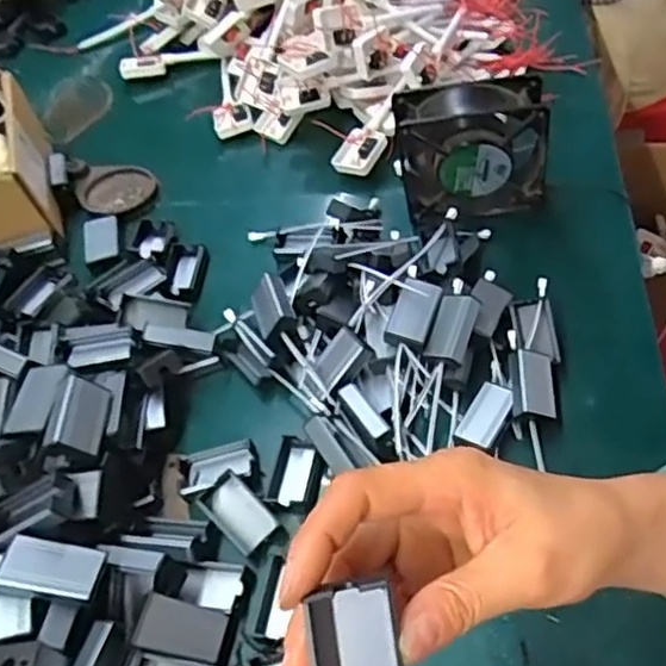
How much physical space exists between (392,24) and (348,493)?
58.1cm

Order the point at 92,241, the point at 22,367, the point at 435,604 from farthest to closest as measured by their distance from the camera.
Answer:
1. the point at 92,241
2. the point at 22,367
3. the point at 435,604

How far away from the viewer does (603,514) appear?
271mm

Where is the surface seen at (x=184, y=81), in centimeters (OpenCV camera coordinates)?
(-16.1, -28.9, 87.9)

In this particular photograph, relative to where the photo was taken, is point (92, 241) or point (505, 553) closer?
point (505, 553)

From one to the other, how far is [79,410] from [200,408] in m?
0.11

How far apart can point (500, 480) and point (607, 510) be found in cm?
4.8

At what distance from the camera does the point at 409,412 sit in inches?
20.19

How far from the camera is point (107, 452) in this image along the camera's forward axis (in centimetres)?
49.7

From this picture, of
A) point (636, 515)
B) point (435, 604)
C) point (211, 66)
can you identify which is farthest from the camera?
point (211, 66)

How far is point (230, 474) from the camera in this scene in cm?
50.2

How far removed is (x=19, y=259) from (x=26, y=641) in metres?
0.33

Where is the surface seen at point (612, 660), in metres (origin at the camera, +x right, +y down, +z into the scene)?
(0.163, 0.190, 0.393)

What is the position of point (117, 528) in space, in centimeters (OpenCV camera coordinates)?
(-13.3, 12.7, 50.1)

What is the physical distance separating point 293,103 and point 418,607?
573mm

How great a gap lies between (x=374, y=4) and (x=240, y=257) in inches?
11.35

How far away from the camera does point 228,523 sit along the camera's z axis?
50.7cm

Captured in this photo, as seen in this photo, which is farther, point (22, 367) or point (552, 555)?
point (22, 367)

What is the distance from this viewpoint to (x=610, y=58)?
3.396 feet

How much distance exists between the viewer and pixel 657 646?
0.39 meters

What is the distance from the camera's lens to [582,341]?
532 mm

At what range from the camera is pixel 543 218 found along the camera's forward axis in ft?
2.02

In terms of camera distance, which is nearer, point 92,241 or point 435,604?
point 435,604
